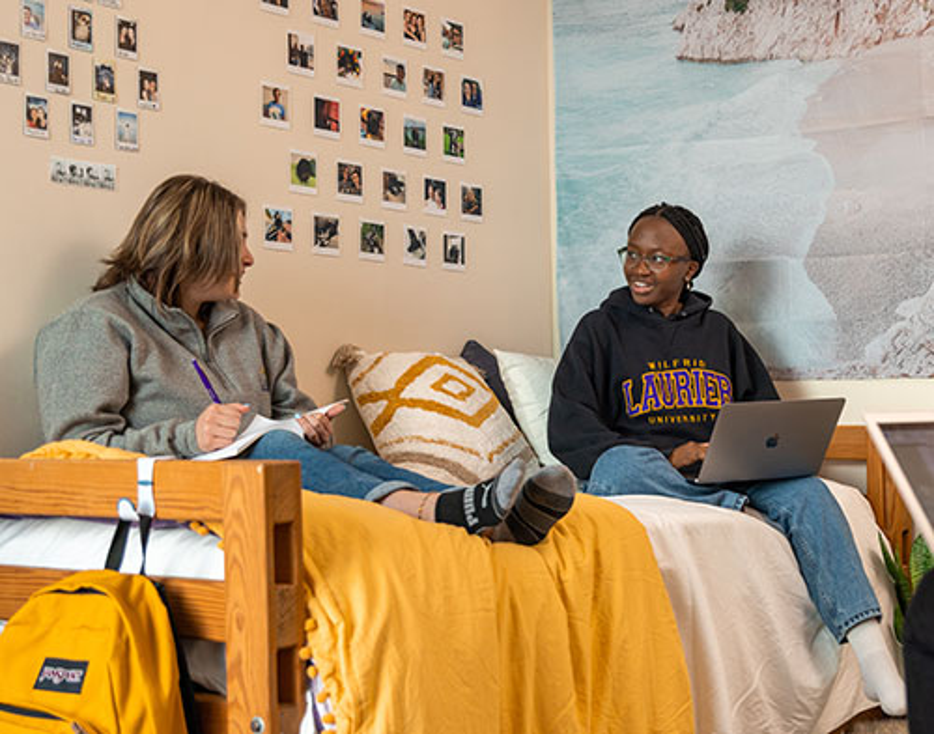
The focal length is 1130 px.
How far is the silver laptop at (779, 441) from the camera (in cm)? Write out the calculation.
Endpoints: (696, 480), (844, 400)
Physical span ≈ 34.1 cm
Span in the image = √((844 − 696)² + (480 − 400)²) = 168 px
Depth = focal length × physical span / span in the image = 1130 × 34.1 / 168 = 229.4 cm
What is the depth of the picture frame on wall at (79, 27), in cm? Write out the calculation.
Endpoints: (81, 8), (81, 49)
Physical span ≈ 8.0 cm
Span in the image = 49 − 8 = 41 px
Depth = focal length × physical span / span in the image = 1130 × 8.0 / 41 = 220.5 cm
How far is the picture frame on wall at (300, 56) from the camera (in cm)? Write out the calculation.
Endpoints: (299, 34), (299, 72)
Physical span ≈ 9.0 cm
Span in the image = 72 − 34 = 38 px
Depth = focal length × physical span / span in the image = 1130 × 9.0 / 38 = 267.6 cm
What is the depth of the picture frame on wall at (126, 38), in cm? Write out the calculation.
Endpoints: (126, 19), (126, 58)
Physical span ≈ 8.0 cm
Span in the image = 58 − 19 = 39 px
Depth = focal length × physical span / span in the image = 1130 × 8.0 / 39 = 231.8 cm
